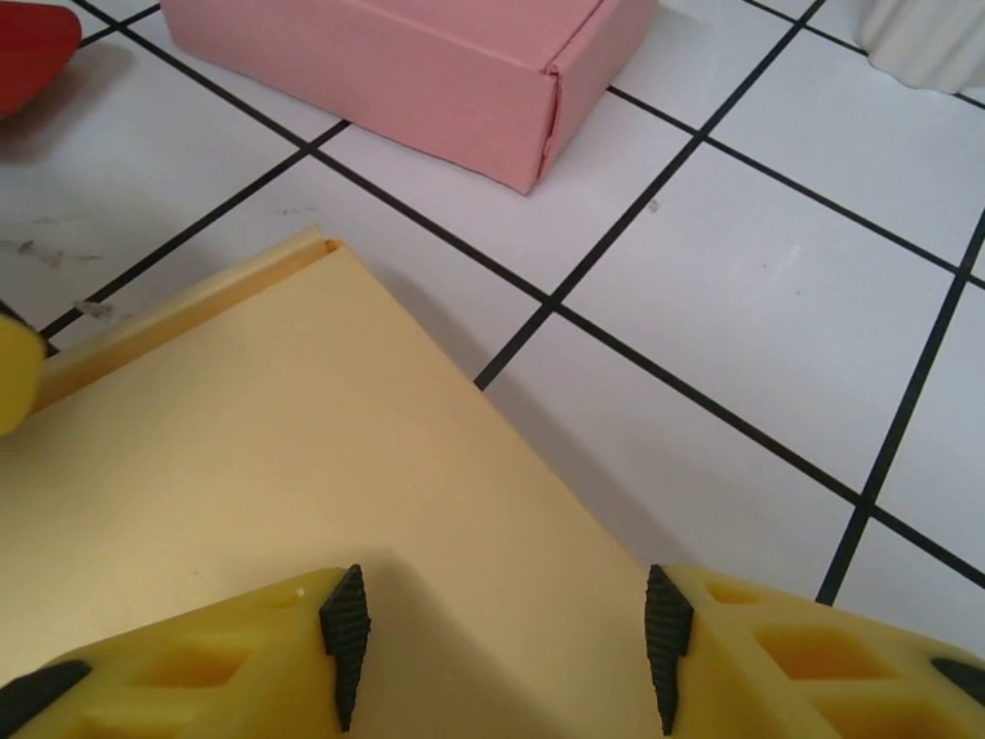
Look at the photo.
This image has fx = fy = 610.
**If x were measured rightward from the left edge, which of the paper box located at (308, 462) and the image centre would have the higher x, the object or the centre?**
the centre

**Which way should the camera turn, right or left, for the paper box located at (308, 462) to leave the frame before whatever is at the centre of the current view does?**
right

